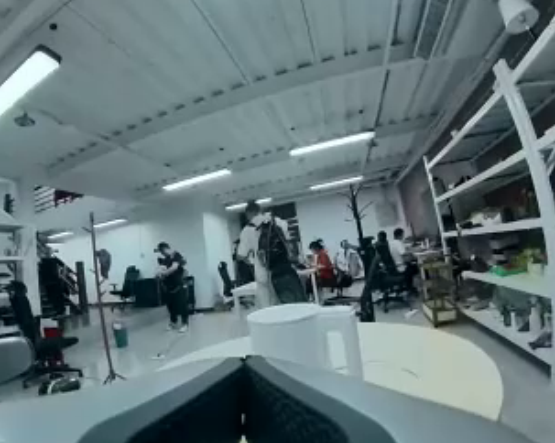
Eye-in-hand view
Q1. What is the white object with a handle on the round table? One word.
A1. Mug

Q2. From the point at (282,26), how far is the spot located at (303,335)? Report lengths in metres. Roughly is fine.
A2. 2.5 meters

Q3. ok so the point at (348,61) and the point at (356,121), which one is further away from the camera in this shot
A3. The point at (356,121)

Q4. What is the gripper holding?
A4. The gripper doesn't appear to be holding anything.

Q5. Need the farther of the point at (158,162) and the spot located at (303,335) from the camera.
A5. The point at (158,162)

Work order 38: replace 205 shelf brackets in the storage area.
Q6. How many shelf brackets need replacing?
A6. The work order calls for replacing 205 shelf brackets.

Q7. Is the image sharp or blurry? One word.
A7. Blurry

